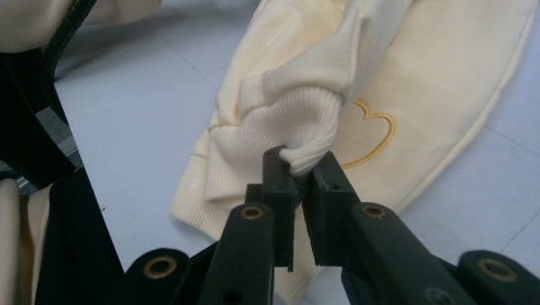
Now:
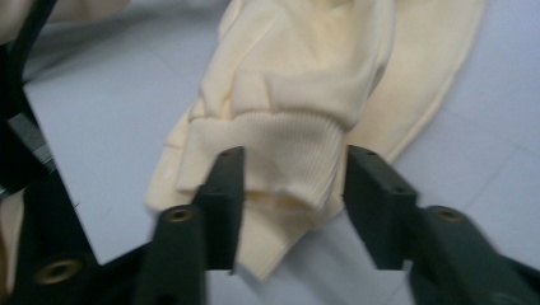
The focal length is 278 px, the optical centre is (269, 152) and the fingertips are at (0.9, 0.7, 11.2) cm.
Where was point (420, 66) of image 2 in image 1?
[462, 81]
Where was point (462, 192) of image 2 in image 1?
[505, 221]
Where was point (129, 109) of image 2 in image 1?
[154, 112]
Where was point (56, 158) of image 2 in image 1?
[84, 159]
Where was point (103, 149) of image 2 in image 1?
[129, 152]
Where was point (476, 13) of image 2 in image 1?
[526, 24]
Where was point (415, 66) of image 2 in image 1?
[457, 80]
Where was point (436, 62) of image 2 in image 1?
[480, 77]
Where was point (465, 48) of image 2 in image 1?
[513, 63]
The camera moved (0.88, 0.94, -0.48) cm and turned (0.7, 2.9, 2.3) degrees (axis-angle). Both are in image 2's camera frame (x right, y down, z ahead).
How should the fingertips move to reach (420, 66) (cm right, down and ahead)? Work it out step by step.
Match in image 1: (462, 81)
Lens distortion: small
Without the rotation = (462, 81) rotated by (-0.7, -2.9, -2.3) degrees = (438, 80)
Disparity in x = 438 − 420 = 18 px
Pixels from centre = 438 − 269 = 169 px
Depth = (focal length × move right − pixels from centre × move ahead) / disparity = (278 × 0.88 − 169 × (-0.48)) / 18 = (244.64 − (-81.12)) / 18 = 325.76 / 18 = 18.1 cm
Right of the camera ≈ 10.0 cm
Down from the camera ≈ -5.6 cm
From the fingertips = (right, down, depth) − fingertips = (10.0, -5.6, 18.1) − (0.9, 0.7, 11.2) = (9.1, -6.3, 6.9) cm
Would closing now pinch that exact spot? no
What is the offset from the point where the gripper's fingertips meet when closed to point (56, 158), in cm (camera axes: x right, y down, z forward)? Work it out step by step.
Match in image 1: (84, 159)
Lens distortion: small
Without the rotation = (84, 159) rotated by (-0.7, -2.9, -2.3) degrees = (63, 171)
Disparity in y = 171 − 158 = 13 px
Pixels from centre = 171 − 152 = 19 px
Depth = (focal length × move down − pixels from centre × move ahead) / disparity = (278 × 0.94 − 19 × (-0.48)) / 13 = (261.32 − (-9.12)) / 13 = 270.44 / 13 = 20.8 cm
Right of the camera ≈ -16.1 cm
Down from the camera ≈ 0.5 cm
From the fingertips = (right, down, depth) − fingertips = (-16.1, 0.5, 20.8) − (0.9, 0.7, 11.2) = (-17.0, -0.2, 9.6) cm
Would closing now pinch that exact spot? no
